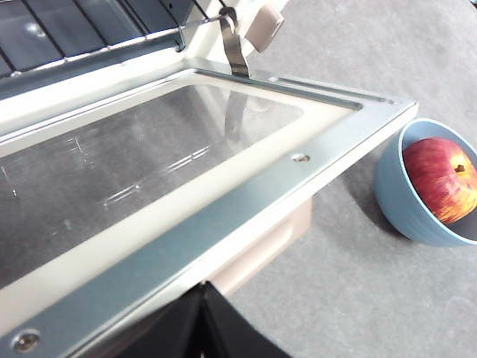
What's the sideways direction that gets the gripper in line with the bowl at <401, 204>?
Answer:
Right
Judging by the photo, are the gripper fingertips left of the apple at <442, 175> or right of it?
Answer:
Left
